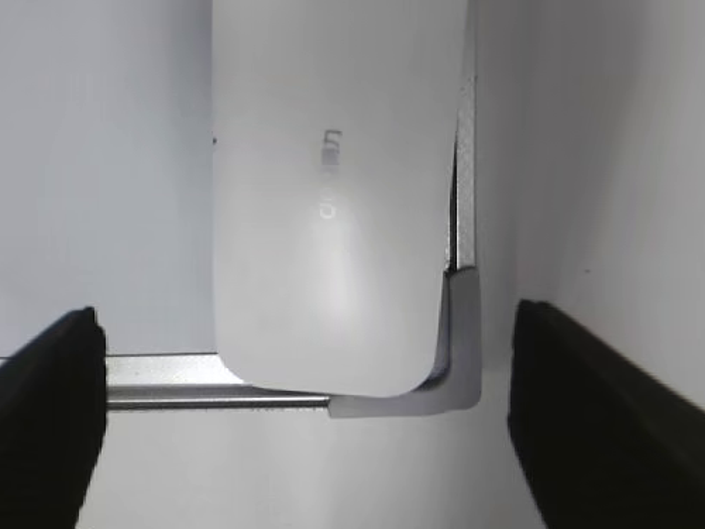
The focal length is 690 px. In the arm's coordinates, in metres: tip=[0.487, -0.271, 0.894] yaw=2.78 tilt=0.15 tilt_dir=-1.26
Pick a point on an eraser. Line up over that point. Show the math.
Eraser: at (337, 133)
Where the gripper would land: (324, 229)
Offset right in the image ≈ 0.003 m
Offset up in the image ≈ 0.026 m
Image right, in the arm's axes = (cos(yaw), sin(yaw)) = (cos(2.78), sin(2.78)) = (-0.935, 0.354)
Image up, in the arm's axes = (-sin(yaw), cos(yaw)) = (-0.354, -0.935)
Move = offset right * image right + offset up * image up = 0.003 * (-0.935, 0.354) + 0.026 * (-0.354, -0.935) = (-0.012, -0.023) m
New position = tip + move = (0.487, -0.271) + (-0.012, -0.023) = (0.475, -0.294) m
Length of the move = sqrt((-0.012)^2 + (-0.023)^2) = 0.026 m
Lined up before the move (within 0.02 m)? 0.026 >= 0.02, so no
